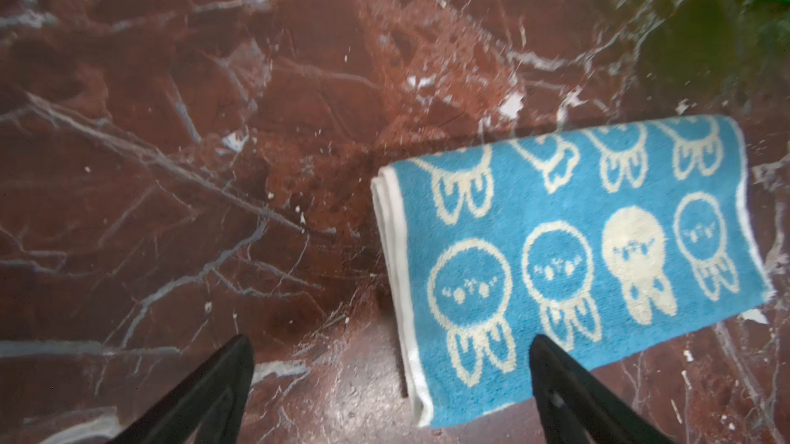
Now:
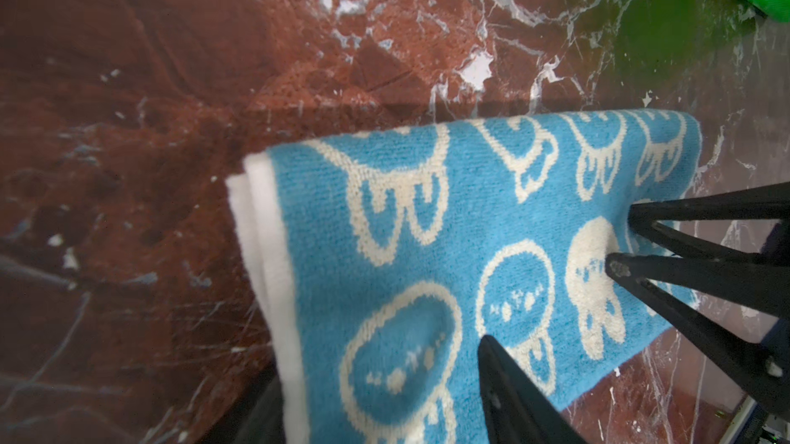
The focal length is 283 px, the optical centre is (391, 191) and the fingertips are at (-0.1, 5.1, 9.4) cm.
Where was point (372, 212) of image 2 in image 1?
[445, 194]
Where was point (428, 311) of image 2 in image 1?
[481, 259]
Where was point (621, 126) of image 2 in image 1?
[641, 133]
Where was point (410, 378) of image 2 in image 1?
[468, 296]
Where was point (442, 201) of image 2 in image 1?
[489, 190]
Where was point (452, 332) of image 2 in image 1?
[503, 278]
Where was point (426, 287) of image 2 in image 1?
[478, 242]
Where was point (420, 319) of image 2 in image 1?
[474, 262]
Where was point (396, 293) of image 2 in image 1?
[457, 241]
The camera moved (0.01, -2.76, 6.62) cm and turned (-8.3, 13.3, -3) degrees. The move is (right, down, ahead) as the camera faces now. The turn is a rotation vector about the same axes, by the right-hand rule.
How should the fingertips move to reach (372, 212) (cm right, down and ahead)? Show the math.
Match in image 1: (445, 194)
Lens distortion: small
With the camera's turn undone = (445, 194) rotated by (8.3, -13.3, 3) degrees = (380, 154)
Shift in y = 154 - 212 = -58 px
Pixels from centre = 154 - 191 = -37 px
Depth = (focal length · move down - pixels from centre · move ahead) / shift = (283 · (-2.76) - (-37) · 6.62) / (-58) = (-781.08 - (-244.94)) / (-58) = -536.14 / (-58) = 9.2 cm
Right of the camera = (x - centre x) · depth / focal length = (372 - 391) · 9.2 / 283 = -0.6 cm
Down from the camera = (y - centre y) · depth / focal length = (212 - 191) · 9.2 / 283 = 0.7 cm
From the fingertips = (right, down, depth) - fingertips = (-0.6, 0.7, 9.2) - (-0.1, 5.1, 9.4) = (-0.5, -4.4, -0.2) cm
Between the fingers? no
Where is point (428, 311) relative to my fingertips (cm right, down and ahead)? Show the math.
Match in image 1: (481, 259)
Lens distortion: small
With the camera's turn undone = (481, 259) rotated by (8.3, -13.3, 3) degrees = (409, 217)
Shift in y = 217 - 311 = -94 px
Pixels from centre = 217 - 191 = 26 px
Depth = (focal length · move down - pixels from centre · move ahead) / shift = (283 · (-2.76) - 26 · 6.62) / (-94) = (-781.08 - 172.12) / (-94) = -953.2 / (-94) = 10.1 cm
Right of the camera ≈ 1.3 cm
Down from the camera ≈ 4.0 cm
From the fingertips = (right, down, depth) - fingertips = (1.3, 4.0, 10.1) - (-0.1, 5.1, 9.4) = (1.4, -1.1, 0.7) cm
Between the fingers? maybe
